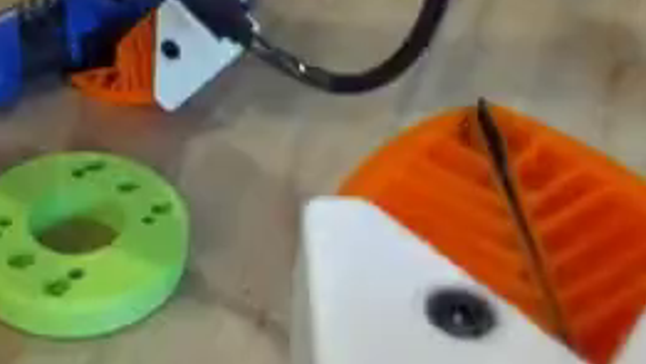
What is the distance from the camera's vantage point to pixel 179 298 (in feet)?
1.19

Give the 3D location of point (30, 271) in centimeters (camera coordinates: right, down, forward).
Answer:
(-11.0, 3.3, 33.7)

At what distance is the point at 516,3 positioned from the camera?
22.97 inches

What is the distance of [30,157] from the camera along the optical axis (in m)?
0.41

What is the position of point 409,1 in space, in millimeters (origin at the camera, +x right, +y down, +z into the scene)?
(55, -114, 566)

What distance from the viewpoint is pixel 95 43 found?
44.5cm

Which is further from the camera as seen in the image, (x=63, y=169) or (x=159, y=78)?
(x=159, y=78)

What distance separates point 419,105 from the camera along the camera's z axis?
486 millimetres

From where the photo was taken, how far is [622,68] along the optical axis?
0.55 m

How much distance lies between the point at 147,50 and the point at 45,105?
0.06 metres

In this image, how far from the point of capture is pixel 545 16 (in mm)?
578

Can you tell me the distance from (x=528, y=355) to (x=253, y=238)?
288mm

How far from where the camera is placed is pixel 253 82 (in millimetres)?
478

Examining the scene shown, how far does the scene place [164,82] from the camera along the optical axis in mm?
416

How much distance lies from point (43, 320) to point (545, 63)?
0.33m

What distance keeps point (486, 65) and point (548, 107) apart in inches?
1.79

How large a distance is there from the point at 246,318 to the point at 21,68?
0.17 metres

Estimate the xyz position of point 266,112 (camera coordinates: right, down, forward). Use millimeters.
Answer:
(-29, -36, 460)

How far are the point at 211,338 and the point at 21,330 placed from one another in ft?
0.23

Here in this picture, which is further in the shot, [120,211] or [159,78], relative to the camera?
[159,78]
